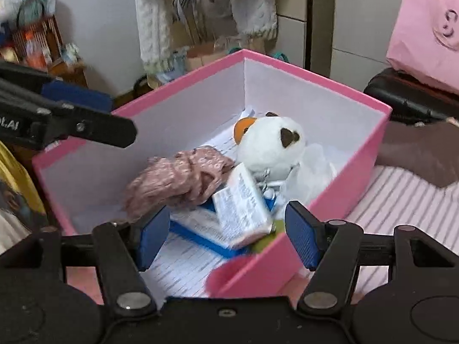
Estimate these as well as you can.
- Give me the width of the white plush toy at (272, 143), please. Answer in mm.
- 73mm
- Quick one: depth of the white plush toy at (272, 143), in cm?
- 31.7cm
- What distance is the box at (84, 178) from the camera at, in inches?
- 11.6in
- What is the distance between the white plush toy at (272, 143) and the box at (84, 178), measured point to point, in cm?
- 19.4cm
